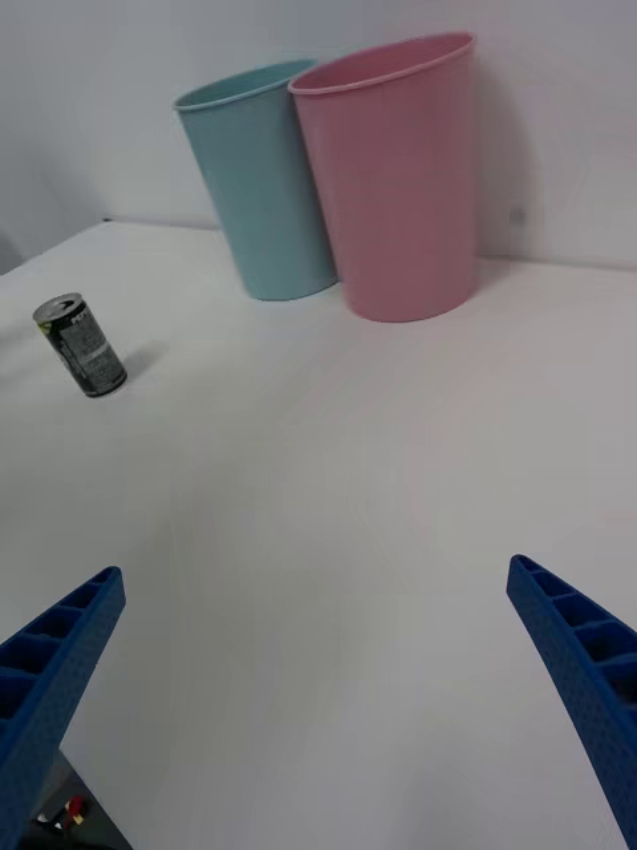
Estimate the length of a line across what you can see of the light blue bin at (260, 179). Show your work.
Physical span ~ 26.3 cm
Opposite edges: (242, 74), (303, 297)
Apparent span = sqrt((303 - 242)**2 + (297 - 74)**2) = 231 px
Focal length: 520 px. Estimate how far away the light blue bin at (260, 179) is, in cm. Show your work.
Depth = focal length * physical span / apparent span = 520 * 26.3 / 231 = 59.2 cm
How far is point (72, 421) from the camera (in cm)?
55.4
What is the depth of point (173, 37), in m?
0.68
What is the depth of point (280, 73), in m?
0.58
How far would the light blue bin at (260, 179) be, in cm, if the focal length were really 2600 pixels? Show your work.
Depth = focal length * physical span / apparent span = 2600 * 26.3 / 231 = 296.0 cm
